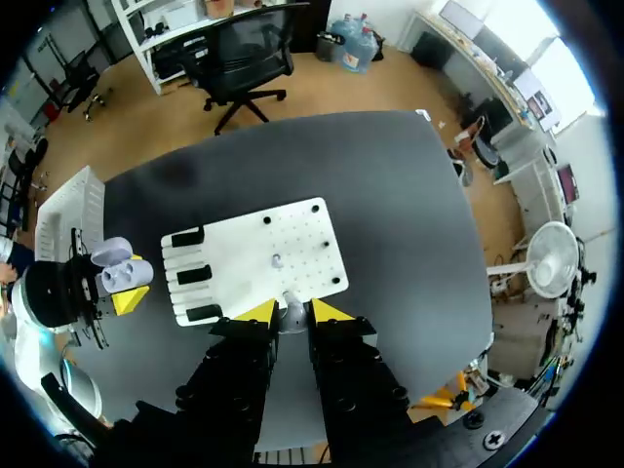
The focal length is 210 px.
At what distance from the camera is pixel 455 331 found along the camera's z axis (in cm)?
31.7

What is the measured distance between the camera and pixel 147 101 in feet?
4.152

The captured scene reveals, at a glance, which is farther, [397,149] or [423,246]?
[397,149]

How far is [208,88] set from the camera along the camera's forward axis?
2.593ft

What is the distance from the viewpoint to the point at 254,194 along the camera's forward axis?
1.139ft

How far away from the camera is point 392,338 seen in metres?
0.309

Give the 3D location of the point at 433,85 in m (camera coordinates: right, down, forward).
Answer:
(1.505, -1.616, 1.554)

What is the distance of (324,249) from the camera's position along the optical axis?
1.083 ft

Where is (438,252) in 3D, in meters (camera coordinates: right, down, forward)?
(0.280, 0.050, 0.351)

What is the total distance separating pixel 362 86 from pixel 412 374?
189.3cm

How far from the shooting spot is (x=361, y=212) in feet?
1.165

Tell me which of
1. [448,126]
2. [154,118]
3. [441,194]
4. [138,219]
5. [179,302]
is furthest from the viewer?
[448,126]

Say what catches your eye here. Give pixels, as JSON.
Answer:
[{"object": "earbud", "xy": [289, 309]}]

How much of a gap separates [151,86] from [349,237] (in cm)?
238.1

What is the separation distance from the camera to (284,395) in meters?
0.274

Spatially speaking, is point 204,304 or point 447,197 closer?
point 204,304

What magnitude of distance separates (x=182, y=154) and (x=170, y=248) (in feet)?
0.631

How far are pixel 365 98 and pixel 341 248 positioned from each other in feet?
5.073
